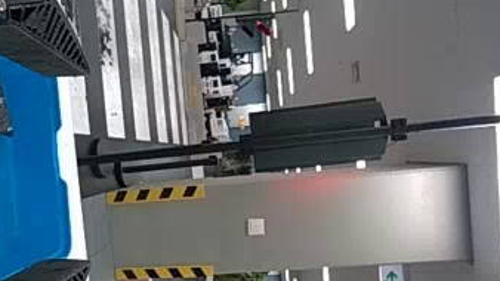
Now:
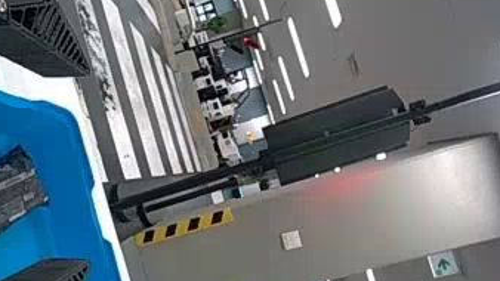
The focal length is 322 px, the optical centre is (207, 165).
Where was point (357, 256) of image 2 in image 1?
[315, 253]
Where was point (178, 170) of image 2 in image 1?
[164, 139]
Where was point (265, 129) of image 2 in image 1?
[252, 115]
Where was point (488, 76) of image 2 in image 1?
[472, 107]
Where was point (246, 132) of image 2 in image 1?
[239, 116]
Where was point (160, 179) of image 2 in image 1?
[143, 144]
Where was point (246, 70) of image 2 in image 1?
[253, 54]
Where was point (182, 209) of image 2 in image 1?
[159, 177]
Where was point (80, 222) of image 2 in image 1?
[41, 159]
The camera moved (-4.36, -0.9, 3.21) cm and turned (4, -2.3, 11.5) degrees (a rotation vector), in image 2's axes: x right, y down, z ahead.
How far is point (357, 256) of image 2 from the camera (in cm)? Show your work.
In image 1: (315, 253)
Lens distortion: small
Without the rotation = (315, 253) rotated by (-4, 2.3, -11.5) degrees = (350, 253)
Shift in x = 350 − 357 = -7 px, too small to triangulate
Estimated depth ≈ 231.9 cm
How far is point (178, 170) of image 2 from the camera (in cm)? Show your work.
In image 1: (164, 139)
Lens distortion: small
Without the rotation = (164, 139) rotated by (-4, 2.3, -11.5) degrees = (175, 169)
Shift in x = 175 − 178 = -3 px, too small to triangulate
Estimated depth ≈ 476.7 cm
